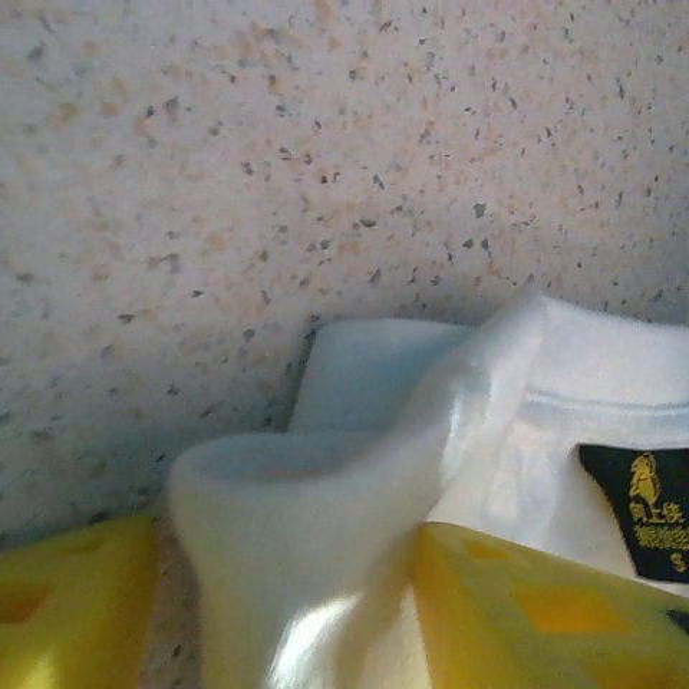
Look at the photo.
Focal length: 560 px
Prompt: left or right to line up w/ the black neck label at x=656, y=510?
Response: right

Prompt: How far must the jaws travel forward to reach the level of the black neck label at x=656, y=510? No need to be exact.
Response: 4 cm

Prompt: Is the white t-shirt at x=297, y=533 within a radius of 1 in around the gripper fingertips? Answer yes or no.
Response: yes

